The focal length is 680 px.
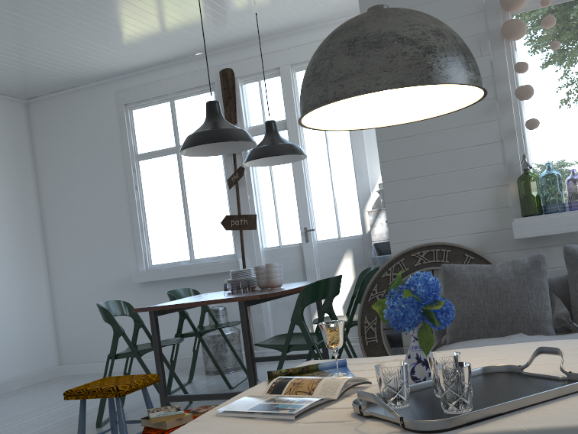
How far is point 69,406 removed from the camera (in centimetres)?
654

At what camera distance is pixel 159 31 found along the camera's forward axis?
7.22 m

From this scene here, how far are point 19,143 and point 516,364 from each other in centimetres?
808

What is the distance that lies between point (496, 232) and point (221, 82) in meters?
4.37

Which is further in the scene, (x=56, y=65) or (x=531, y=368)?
(x=56, y=65)

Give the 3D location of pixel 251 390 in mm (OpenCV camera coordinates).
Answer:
(-132, 608, 2358)

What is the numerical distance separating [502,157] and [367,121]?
94.2 inches

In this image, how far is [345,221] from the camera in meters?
7.51

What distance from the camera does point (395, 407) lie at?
179 centimetres

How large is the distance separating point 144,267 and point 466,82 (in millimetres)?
6951

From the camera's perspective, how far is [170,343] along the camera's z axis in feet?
18.3

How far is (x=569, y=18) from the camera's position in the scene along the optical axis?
447 cm

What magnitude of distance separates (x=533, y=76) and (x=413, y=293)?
119 inches

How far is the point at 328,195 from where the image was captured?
7585 mm

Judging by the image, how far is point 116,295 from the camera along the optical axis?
8.61m

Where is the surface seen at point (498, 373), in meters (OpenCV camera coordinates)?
(0.66, 0.49, 2.08)

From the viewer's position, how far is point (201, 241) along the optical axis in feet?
26.9

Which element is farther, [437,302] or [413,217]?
[413,217]

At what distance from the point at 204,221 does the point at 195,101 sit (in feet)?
4.73

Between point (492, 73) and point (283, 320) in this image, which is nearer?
point (492, 73)

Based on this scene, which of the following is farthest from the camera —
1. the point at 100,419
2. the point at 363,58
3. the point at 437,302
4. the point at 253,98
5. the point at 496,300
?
the point at 253,98

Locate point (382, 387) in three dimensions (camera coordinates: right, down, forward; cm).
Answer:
(25, 46, 180)

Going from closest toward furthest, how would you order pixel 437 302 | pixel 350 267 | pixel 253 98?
pixel 437 302, pixel 350 267, pixel 253 98
